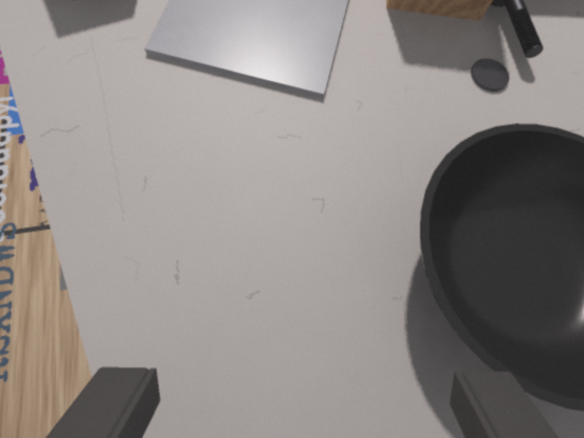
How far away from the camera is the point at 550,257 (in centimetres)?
14.3

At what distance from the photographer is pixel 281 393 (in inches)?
4.91

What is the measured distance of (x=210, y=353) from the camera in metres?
0.13

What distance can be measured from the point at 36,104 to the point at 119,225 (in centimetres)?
6.4

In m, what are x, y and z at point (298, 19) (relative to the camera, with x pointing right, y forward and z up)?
(0.003, 0.177, 0.094)

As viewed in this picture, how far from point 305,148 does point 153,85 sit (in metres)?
0.07

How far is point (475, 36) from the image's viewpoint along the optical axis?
0.610ft

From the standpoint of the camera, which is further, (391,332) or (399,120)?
(399,120)

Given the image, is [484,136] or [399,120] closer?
[484,136]

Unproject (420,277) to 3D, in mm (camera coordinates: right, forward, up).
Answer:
(48, 141, -22)

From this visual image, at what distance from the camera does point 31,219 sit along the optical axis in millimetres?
140

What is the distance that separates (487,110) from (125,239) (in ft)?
0.54

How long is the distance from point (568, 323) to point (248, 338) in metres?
0.12

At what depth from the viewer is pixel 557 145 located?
136 millimetres

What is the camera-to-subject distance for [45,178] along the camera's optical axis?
14.5 cm

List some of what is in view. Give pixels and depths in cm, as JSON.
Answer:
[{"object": "bolt", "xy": [519, 10], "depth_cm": 17.7}, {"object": "coin", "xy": [489, 75], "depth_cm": 17.5}, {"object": "tile", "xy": [257, 21], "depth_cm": 17.5}, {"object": "bowl", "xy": [542, 262], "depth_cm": 14.2}]

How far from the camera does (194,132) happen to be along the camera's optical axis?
15.6 centimetres
